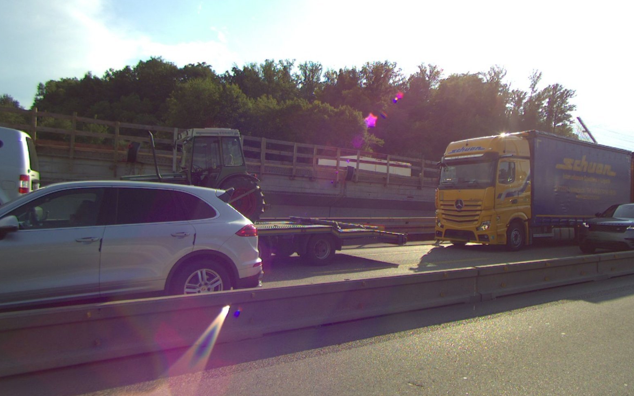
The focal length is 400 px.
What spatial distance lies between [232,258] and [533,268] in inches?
216

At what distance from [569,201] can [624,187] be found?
17.2 ft

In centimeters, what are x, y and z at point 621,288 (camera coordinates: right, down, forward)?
(545, 156, 722)

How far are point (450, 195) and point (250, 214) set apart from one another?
1014cm

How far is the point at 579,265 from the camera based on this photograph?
26.9 ft

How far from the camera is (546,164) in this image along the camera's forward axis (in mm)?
14639

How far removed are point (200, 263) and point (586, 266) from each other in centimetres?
782

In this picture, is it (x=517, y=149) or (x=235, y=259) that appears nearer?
(x=235, y=259)

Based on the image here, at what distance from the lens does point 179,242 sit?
4932 millimetres

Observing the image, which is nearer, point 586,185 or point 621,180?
point 586,185

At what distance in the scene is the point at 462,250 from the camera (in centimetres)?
1234

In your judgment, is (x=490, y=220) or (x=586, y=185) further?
(x=586, y=185)

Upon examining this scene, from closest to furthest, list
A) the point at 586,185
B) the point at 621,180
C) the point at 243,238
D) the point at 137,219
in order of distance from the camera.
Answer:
the point at 137,219 < the point at 243,238 < the point at 586,185 < the point at 621,180

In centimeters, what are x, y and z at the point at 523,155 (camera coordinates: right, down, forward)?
(716, -141, 1401)

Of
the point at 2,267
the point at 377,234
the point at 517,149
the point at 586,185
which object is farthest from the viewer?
the point at 586,185

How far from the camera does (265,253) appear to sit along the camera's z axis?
18.4 feet

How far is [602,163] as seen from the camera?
17.0m

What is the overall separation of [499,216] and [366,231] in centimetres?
556

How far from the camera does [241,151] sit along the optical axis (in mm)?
9166

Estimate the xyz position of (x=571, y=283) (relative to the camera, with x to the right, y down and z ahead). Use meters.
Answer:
(4.71, 1.53, 7.48)

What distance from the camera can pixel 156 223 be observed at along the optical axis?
4.84 meters

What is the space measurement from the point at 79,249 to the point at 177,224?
3.50 ft

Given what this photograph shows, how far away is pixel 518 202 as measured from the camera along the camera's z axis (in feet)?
45.2
